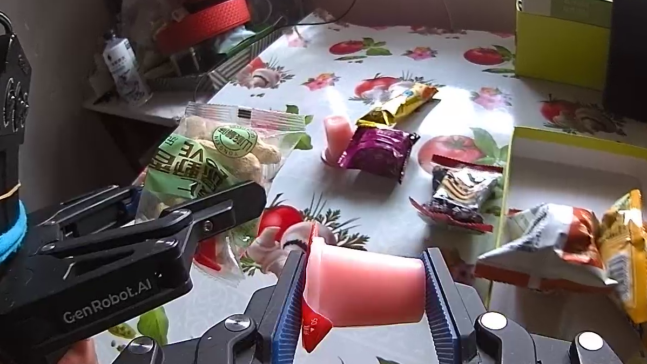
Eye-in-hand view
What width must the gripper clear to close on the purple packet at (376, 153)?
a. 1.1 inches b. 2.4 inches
b
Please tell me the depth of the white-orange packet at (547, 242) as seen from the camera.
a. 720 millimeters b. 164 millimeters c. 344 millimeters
b
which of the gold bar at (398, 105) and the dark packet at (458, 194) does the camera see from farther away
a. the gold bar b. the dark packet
a
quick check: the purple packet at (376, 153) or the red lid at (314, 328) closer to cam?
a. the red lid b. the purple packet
a
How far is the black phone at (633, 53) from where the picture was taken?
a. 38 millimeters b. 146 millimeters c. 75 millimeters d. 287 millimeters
d
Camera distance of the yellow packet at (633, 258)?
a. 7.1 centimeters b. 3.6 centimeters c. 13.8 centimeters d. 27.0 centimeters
c
